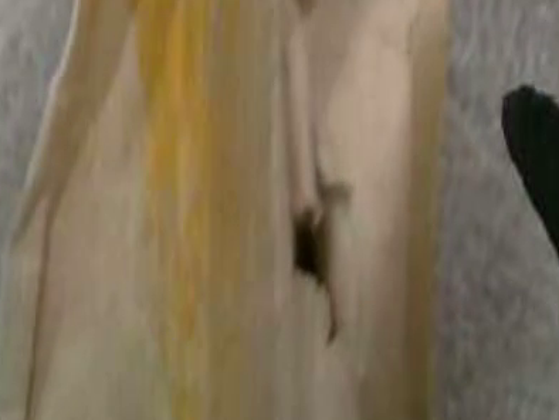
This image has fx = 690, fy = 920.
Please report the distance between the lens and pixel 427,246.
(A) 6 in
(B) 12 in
A
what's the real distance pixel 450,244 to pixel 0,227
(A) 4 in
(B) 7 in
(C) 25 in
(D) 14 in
A
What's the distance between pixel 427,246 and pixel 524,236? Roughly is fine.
1 in
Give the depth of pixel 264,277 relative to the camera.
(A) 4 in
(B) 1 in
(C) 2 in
A
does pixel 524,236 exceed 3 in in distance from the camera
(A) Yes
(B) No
A
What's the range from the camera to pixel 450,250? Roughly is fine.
6 in
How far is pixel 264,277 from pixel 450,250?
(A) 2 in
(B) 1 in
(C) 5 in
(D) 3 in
D
